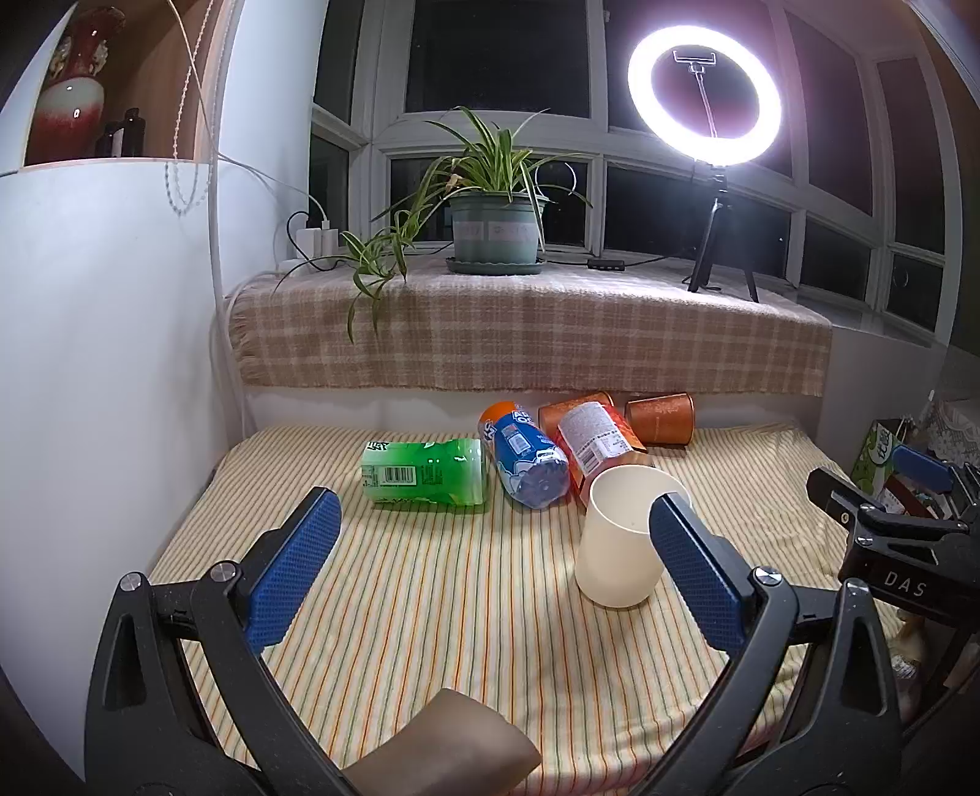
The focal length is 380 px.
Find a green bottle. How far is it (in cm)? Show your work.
Position in the image: (396, 471)
Edge pixels: (422, 443), (422, 501)
Apparent size = 501 − 443 = 58 px
Real size ≈ 5.6 cm
Depth = focal length × real size ÷ apparent size = 380 × 5.6 ÷ 58 = 36.7 cm
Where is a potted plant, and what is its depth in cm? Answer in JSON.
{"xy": [488, 183], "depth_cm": 46.6}
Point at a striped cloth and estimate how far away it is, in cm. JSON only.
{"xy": [423, 600], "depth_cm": 25.7}
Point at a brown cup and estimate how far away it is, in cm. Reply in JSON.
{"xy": [661, 421], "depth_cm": 44.0}
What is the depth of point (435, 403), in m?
0.484
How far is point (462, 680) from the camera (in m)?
0.194
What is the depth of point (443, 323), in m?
0.436
